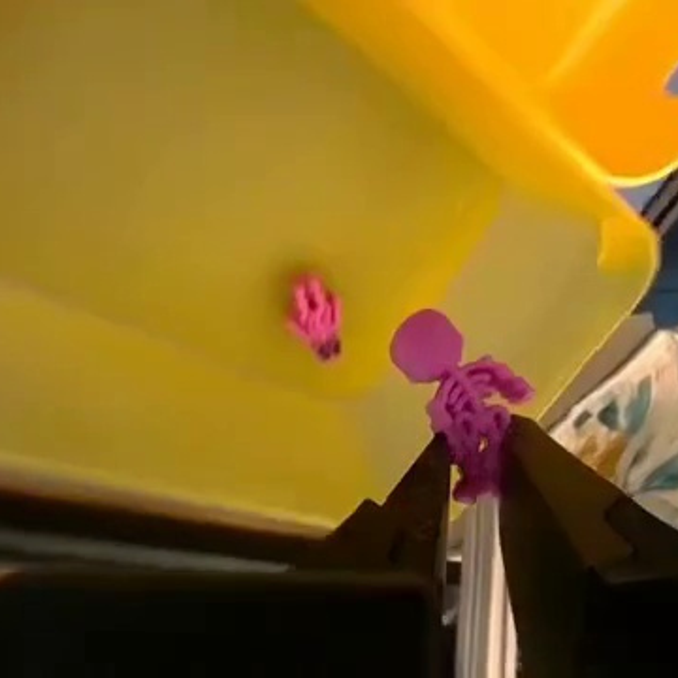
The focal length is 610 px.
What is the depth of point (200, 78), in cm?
16.5
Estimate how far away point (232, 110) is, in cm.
17.3
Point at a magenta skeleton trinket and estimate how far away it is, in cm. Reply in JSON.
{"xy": [460, 383], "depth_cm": 9.9}
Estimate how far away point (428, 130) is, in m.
0.201
